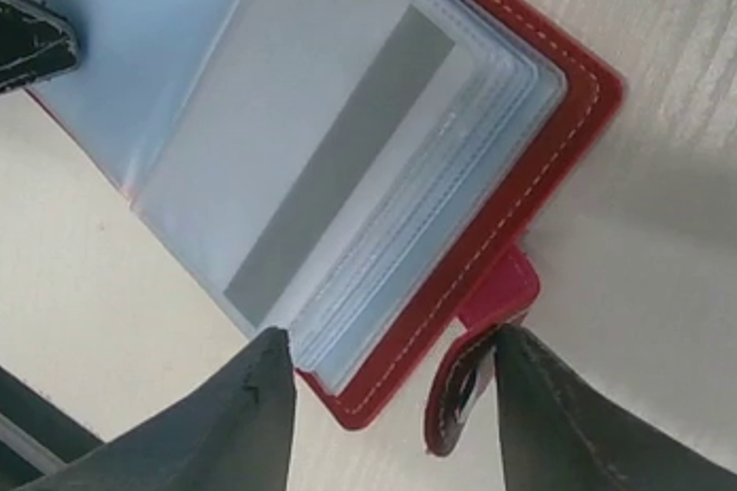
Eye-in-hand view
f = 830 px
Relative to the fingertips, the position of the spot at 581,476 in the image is lower.
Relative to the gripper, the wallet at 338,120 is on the left.
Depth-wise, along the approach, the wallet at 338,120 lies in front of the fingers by 2.3 in.
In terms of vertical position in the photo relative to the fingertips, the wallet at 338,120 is further up.
